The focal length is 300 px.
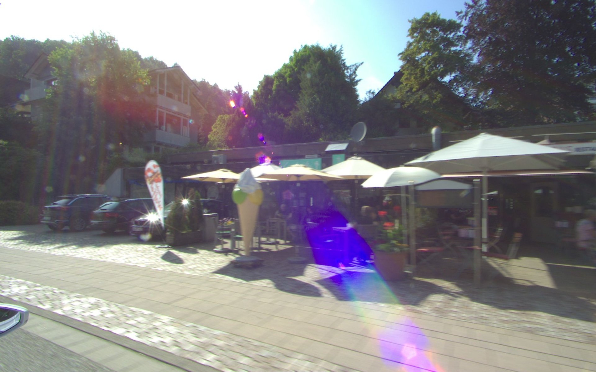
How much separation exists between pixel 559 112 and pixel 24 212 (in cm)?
4302

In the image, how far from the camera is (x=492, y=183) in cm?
1173

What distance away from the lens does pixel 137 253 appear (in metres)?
7.99

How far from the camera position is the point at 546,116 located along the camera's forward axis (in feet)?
105

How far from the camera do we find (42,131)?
23558mm

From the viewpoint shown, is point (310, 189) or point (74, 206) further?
point (310, 189)

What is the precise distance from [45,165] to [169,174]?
1016 centimetres

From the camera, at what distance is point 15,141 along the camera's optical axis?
21058 mm

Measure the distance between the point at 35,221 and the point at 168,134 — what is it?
1494 centimetres

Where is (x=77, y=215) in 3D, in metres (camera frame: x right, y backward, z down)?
(-9.45, -13.01, 0.99)

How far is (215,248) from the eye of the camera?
29.2 ft

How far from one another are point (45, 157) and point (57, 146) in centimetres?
138

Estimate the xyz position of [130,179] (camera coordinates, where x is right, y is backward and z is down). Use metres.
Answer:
(-9.98, -18.12, -0.69)

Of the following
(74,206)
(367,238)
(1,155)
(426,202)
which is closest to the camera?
(426,202)

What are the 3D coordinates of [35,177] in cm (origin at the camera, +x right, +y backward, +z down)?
(-1701, -1974, -88)

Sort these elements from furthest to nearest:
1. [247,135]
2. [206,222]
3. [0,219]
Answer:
1. [247,135]
2. [0,219]
3. [206,222]

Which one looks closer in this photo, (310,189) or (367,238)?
(367,238)

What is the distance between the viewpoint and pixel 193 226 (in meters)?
10.1

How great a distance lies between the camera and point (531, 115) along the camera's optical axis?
96.3ft

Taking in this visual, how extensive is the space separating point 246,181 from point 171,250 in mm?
3586

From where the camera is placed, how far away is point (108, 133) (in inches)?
884

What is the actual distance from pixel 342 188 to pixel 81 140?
64.2 feet

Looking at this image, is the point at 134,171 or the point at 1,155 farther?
the point at 1,155
